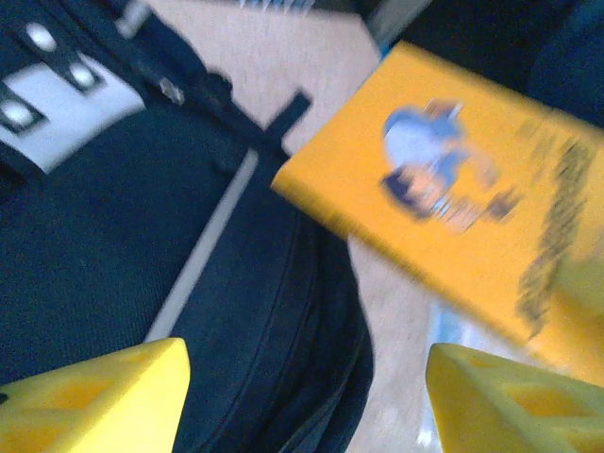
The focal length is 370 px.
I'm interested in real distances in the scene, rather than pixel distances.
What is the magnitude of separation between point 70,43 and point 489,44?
53.8 centimetres

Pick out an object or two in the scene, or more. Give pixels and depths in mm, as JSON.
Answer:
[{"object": "orange book", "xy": [453, 209], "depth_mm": 207}]

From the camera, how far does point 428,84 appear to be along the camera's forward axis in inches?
9.81

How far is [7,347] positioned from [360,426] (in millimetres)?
275

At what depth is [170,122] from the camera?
0.910ft

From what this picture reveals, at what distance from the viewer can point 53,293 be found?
0.590 feet

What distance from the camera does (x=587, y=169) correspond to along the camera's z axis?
0.224 meters

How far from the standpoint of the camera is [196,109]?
309 millimetres

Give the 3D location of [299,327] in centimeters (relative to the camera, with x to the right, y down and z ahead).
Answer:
(-0.2, 6.9, 24.9)

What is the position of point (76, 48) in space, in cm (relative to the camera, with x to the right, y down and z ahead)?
(-17.0, -13.4, 27.4)

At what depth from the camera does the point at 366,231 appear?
0.196m

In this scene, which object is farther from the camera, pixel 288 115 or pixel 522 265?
pixel 288 115

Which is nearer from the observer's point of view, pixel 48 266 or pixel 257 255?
pixel 48 266

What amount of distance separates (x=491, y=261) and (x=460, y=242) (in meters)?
0.019

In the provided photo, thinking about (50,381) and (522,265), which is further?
(522,265)

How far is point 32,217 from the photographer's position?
19.4 centimetres

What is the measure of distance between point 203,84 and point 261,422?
0.893ft

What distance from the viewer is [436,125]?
9.18 inches
